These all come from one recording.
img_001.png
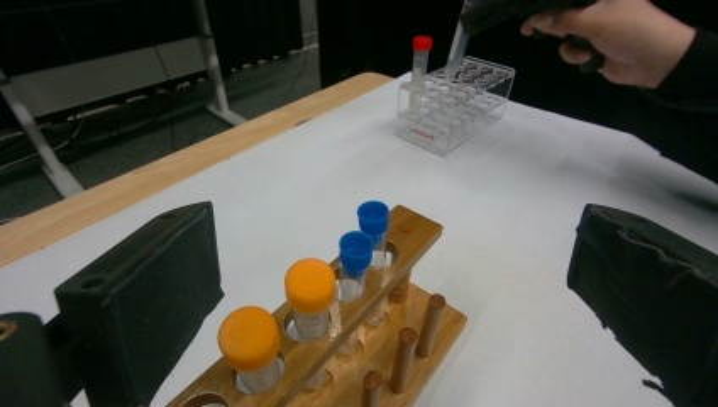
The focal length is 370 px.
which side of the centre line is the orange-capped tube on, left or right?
Left
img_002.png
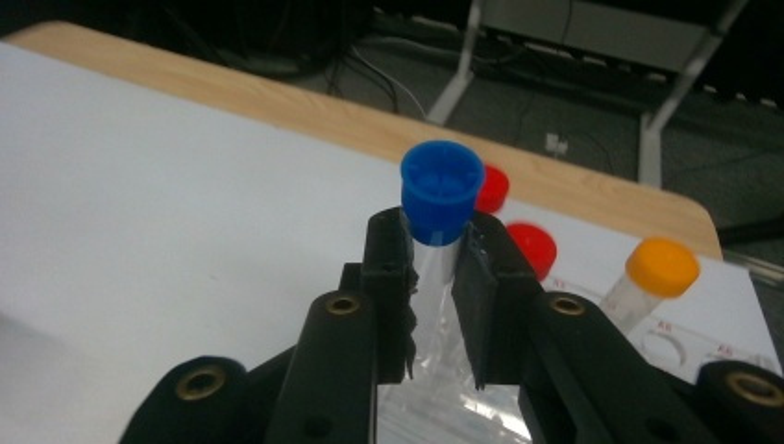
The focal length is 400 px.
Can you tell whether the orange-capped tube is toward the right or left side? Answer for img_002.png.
Right
